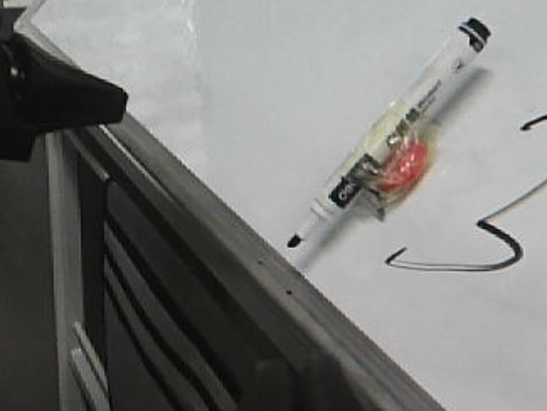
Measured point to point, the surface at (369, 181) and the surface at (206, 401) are 28.6 centimeters apart.
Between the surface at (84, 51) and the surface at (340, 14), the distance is 32.6 centimeters.
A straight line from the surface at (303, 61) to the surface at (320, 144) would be 7.9 centimeters long.
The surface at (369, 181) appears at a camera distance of 38.3 centimeters.
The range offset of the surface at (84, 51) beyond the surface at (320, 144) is 30.2 centimeters.
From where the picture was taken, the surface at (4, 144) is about 43.7 centimeters away.
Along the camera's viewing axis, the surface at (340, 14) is 50.6 centimeters out.
